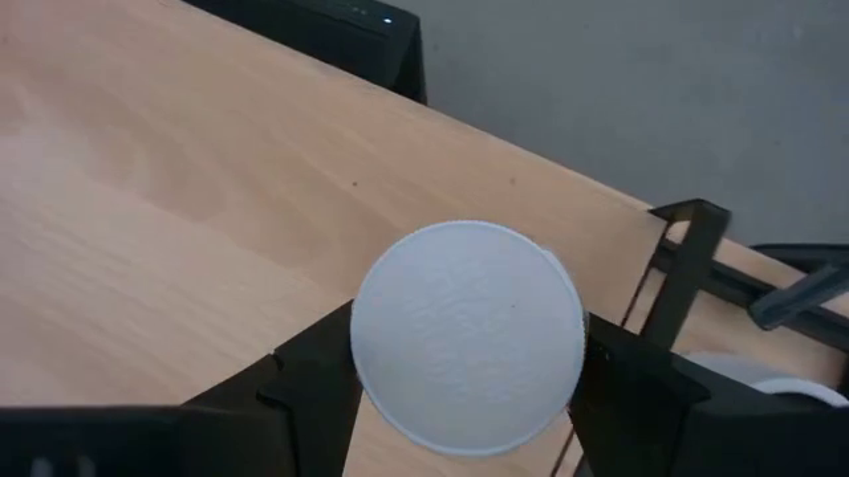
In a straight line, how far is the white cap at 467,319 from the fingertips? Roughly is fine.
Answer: 1 inch
